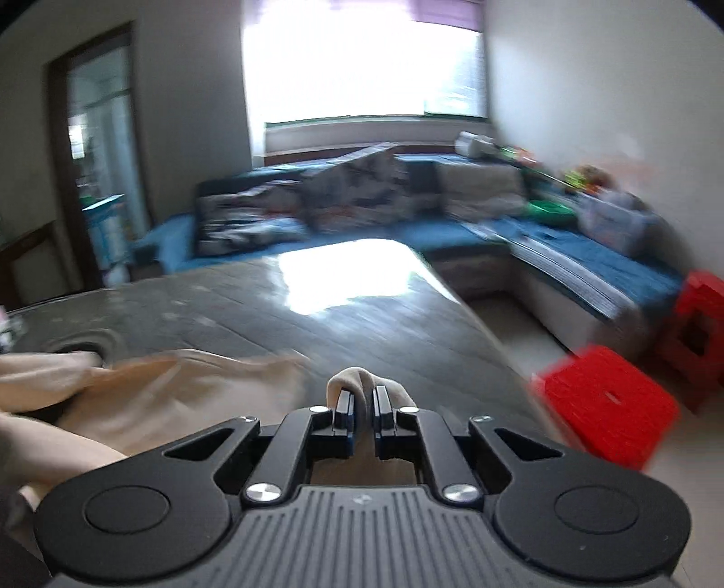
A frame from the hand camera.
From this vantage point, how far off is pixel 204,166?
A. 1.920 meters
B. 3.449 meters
A. 1.920 meters
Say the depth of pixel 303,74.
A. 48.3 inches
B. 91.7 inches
B. 91.7 inches
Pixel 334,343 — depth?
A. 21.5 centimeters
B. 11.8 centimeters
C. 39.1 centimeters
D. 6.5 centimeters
C. 39.1 centimeters
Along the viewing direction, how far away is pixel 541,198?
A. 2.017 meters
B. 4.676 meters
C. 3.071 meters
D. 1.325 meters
A. 2.017 meters
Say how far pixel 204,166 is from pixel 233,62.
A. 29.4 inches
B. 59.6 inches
A. 29.4 inches
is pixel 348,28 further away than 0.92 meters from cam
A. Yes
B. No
A. Yes
